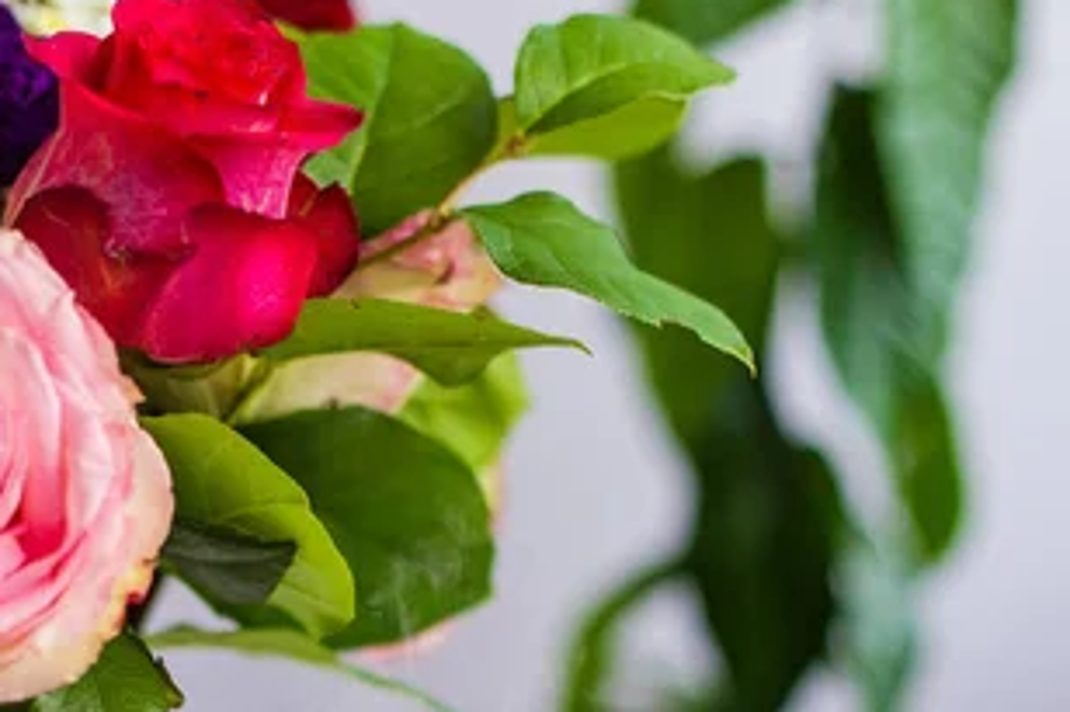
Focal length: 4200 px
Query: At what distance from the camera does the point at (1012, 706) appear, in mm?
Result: ~1936 millimetres.
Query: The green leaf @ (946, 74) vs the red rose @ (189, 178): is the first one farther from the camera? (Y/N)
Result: Y.
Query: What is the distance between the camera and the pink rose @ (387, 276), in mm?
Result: ~847 millimetres.
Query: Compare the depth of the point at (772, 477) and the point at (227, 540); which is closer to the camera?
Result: The point at (227, 540).
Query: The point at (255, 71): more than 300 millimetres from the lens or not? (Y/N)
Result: Y.
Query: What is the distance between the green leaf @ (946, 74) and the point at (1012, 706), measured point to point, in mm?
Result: ~589 millimetres.
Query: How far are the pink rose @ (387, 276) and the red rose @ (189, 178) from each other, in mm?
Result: ~87 millimetres.
